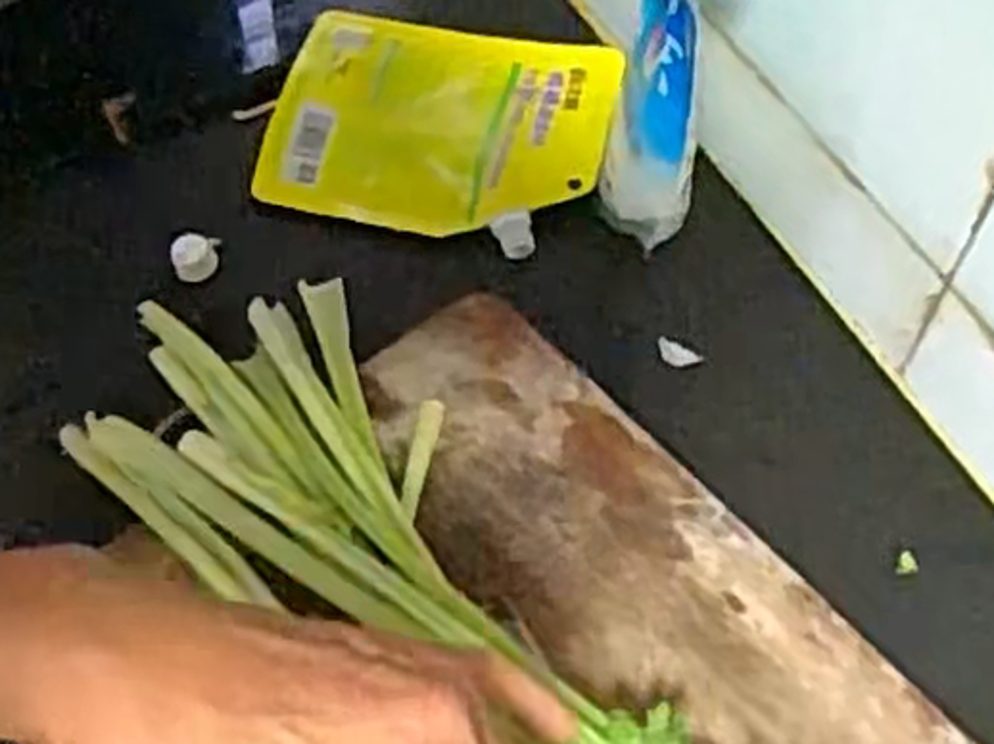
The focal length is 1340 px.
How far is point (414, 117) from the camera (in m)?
0.702
